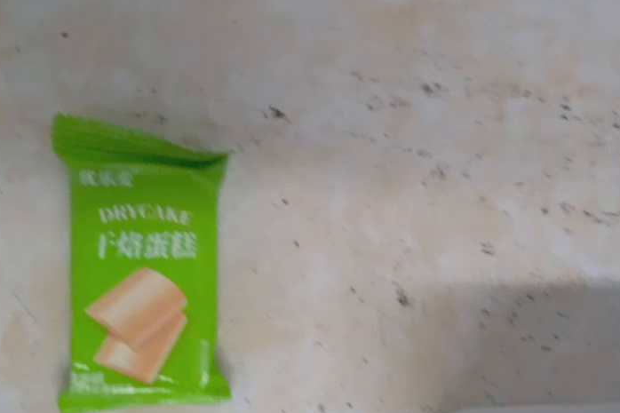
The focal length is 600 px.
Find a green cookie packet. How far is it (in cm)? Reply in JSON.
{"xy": [147, 186], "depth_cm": 17.7}
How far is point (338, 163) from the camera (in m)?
0.196
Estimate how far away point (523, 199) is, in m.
0.204
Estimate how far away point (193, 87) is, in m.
0.189
